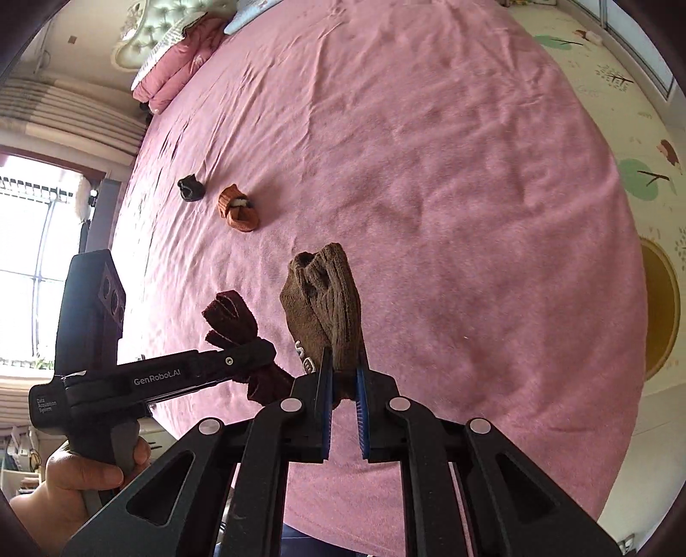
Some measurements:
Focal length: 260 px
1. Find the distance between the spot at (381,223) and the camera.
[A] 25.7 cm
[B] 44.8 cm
A
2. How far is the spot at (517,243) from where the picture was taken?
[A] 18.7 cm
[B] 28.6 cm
A
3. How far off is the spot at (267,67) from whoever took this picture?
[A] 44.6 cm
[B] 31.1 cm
A
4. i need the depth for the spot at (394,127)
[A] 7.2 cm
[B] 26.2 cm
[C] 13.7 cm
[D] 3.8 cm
B
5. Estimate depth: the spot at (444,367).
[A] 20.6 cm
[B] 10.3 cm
A
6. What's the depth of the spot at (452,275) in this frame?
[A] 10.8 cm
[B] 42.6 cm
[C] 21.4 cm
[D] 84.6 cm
C
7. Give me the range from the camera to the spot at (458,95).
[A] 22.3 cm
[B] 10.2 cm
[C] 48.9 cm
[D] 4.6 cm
A
